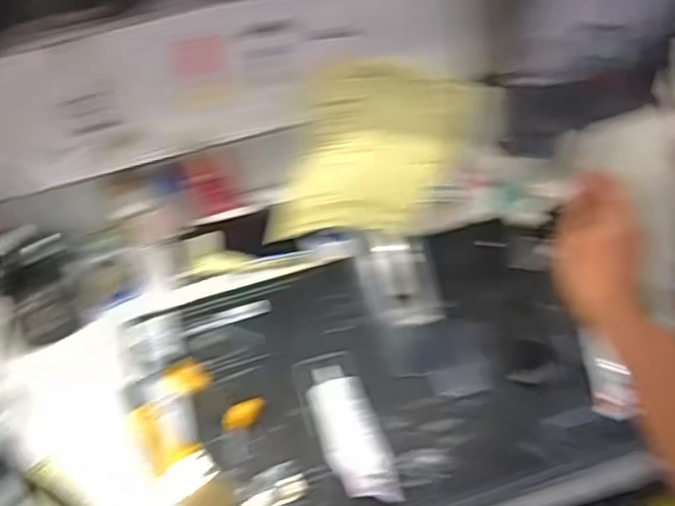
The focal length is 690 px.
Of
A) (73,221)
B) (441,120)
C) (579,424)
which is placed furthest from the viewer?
(73,221)

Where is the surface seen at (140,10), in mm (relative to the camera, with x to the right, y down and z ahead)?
(-96, -119, 344)

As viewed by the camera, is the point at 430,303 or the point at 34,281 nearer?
the point at 430,303

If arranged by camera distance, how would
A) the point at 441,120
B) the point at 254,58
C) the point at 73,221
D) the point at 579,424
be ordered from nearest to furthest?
the point at 254,58 → the point at 441,120 → the point at 579,424 → the point at 73,221

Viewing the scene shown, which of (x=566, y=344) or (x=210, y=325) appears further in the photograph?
(x=210, y=325)

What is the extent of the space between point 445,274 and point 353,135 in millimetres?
423

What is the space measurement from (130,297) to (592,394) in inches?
21.99

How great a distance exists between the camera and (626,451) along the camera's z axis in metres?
0.700

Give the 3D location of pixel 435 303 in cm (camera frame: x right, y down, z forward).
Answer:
(10.9, 5.7, 75.8)

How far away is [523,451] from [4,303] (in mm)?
635

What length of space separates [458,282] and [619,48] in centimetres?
45.4

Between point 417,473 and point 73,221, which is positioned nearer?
point 417,473

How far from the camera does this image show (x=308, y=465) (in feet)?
2.413

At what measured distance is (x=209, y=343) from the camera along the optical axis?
0.819 metres

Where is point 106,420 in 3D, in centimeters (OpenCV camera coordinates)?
(-26.0, 19.0, 79.3)

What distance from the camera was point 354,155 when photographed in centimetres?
45.3

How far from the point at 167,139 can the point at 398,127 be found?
0.463 feet

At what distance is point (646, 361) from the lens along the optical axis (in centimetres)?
52.4

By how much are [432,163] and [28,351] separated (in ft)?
1.992

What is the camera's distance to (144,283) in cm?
87.2

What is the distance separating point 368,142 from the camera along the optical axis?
44.7 cm

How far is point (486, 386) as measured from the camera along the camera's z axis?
0.742 metres

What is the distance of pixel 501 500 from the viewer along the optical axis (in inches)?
28.55
